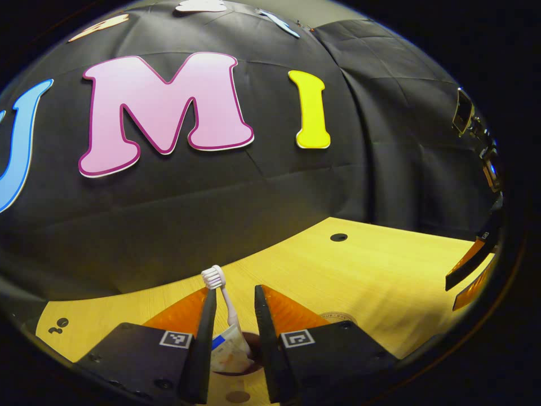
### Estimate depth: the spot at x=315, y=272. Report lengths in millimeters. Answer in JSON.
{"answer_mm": 366}

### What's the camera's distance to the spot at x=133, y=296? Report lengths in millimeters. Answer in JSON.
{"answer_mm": 272}

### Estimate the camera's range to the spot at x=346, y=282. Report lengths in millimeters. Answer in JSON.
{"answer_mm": 312}

